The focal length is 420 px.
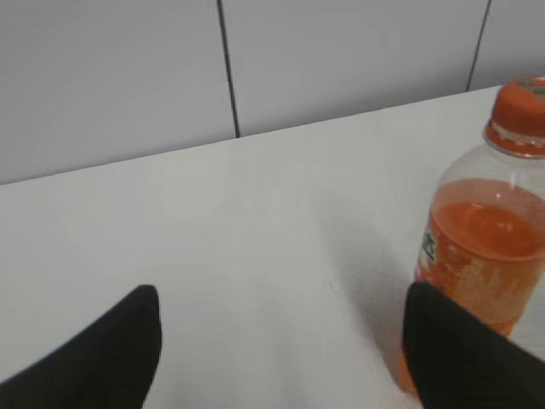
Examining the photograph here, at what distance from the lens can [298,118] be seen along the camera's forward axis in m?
0.633

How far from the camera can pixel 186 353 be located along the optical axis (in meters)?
0.353

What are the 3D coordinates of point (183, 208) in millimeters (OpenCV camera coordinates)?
(-106, 21, 500)

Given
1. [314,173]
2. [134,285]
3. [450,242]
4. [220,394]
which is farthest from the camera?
[314,173]

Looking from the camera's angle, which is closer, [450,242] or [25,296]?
[450,242]

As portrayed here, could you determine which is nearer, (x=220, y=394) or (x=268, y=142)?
(x=220, y=394)

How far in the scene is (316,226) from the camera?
0.454 meters

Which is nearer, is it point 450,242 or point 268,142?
point 450,242

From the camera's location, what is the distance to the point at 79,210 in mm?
516

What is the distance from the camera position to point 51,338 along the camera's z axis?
14.82 inches

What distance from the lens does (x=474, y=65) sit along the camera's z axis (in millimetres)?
653

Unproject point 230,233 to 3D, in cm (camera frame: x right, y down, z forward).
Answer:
(-4.6, 4.7, 45.9)

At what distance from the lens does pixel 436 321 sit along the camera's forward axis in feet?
0.313

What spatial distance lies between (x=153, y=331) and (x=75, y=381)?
3.7 cm

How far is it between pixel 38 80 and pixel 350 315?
1.469 ft

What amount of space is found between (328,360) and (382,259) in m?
0.119

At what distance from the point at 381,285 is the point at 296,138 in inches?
10.72

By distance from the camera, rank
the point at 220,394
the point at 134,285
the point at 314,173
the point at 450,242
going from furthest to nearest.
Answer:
1. the point at 314,173
2. the point at 134,285
3. the point at 220,394
4. the point at 450,242

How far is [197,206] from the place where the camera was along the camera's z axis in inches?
19.68

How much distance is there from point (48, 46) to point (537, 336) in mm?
565

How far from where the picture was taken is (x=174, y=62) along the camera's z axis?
1.747ft

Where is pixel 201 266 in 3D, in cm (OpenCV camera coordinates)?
(-7.2, 7.7, 42.6)

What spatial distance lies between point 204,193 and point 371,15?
322 mm
